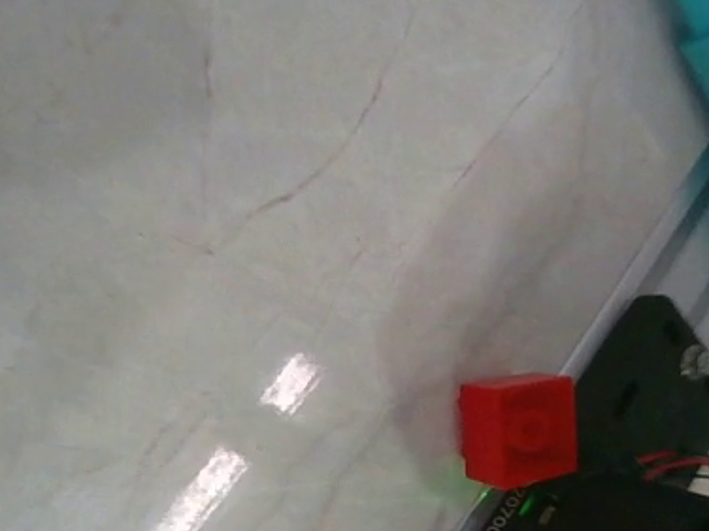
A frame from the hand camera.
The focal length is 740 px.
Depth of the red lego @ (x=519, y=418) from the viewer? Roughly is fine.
231 mm
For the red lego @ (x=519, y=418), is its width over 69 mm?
no
